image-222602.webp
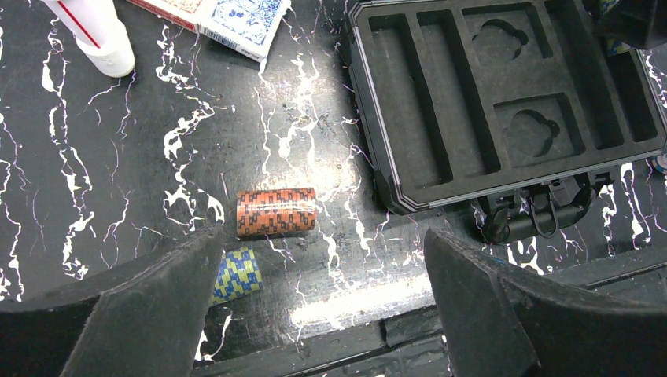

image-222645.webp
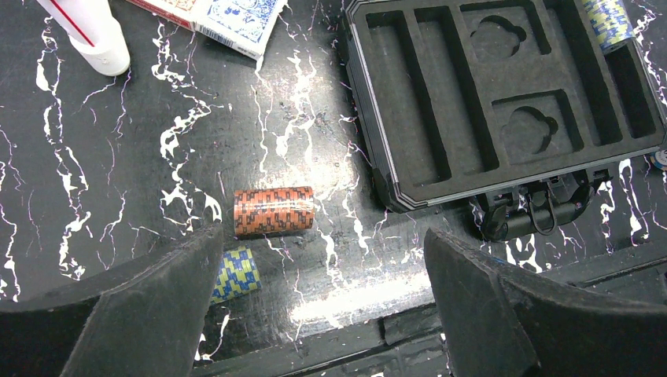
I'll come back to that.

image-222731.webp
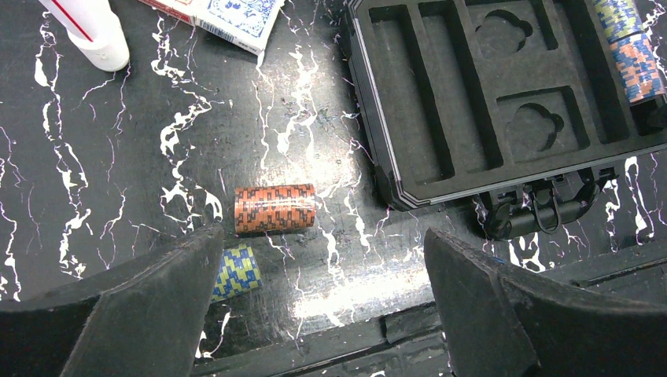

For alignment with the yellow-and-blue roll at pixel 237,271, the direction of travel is left.
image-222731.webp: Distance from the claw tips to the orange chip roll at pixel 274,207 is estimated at 14.2 cm.
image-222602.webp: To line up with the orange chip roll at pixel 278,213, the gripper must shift left.
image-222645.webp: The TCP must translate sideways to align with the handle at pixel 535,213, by 21.9 cm to the right.
